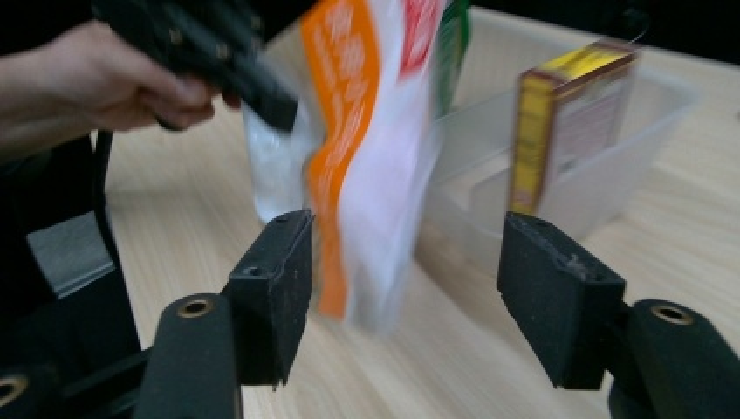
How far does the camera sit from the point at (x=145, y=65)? about 0.219 m
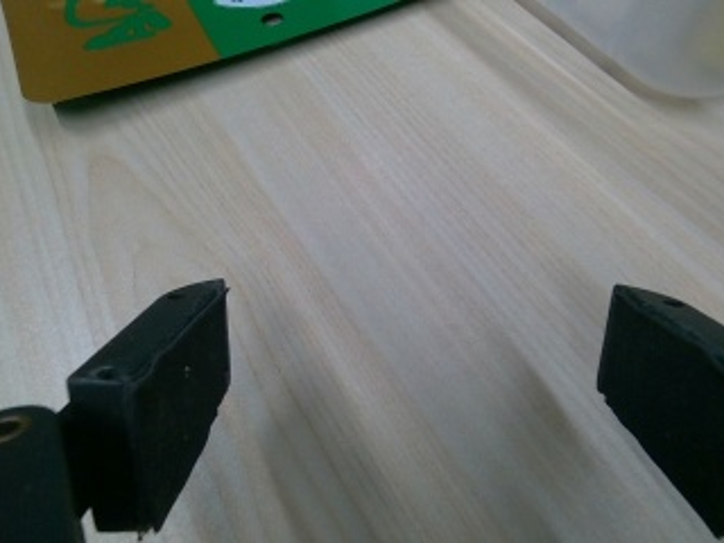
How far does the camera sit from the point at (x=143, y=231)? about 0.137 m
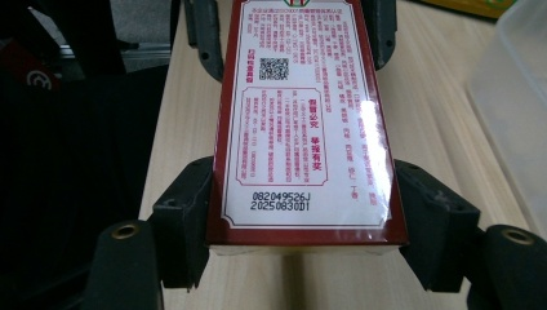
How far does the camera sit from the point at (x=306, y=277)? about 0.145 m
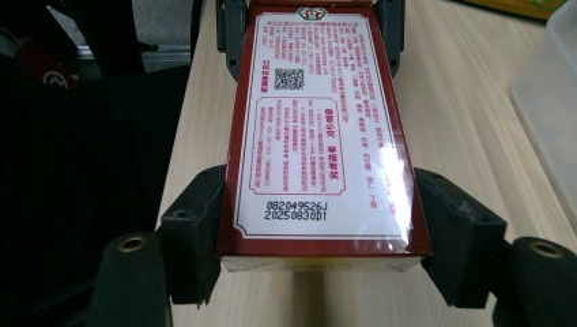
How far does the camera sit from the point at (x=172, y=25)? about 1.042 m
